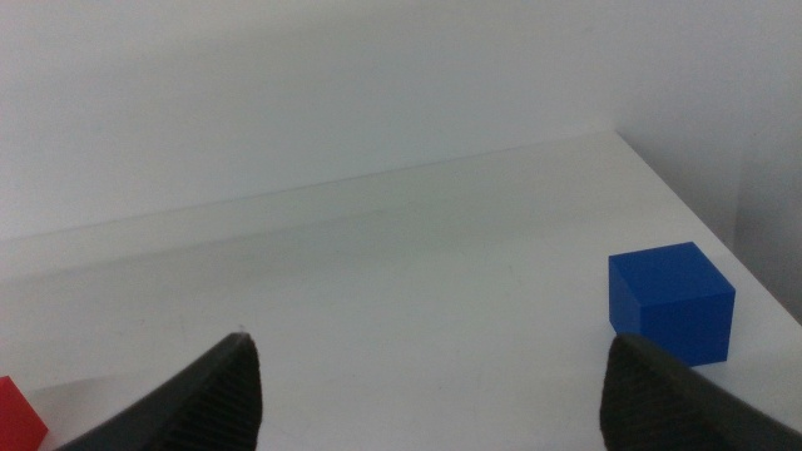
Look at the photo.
What's the offset between my fingertips and the red cube located at x=15, y=414, per axis of my own frame in inches?
Move the gripper 9.6 inches to the left, 6.2 inches down and 7.3 inches forward.

Horizontal alignment with the blue cube located at x=672, y=302 requires moving which way, left or right?
My answer: right.

Looking down the gripper's axis, how far ahead of the tips is the blue cube located at x=672, y=302 in inches?
Roughly 6.2 inches.

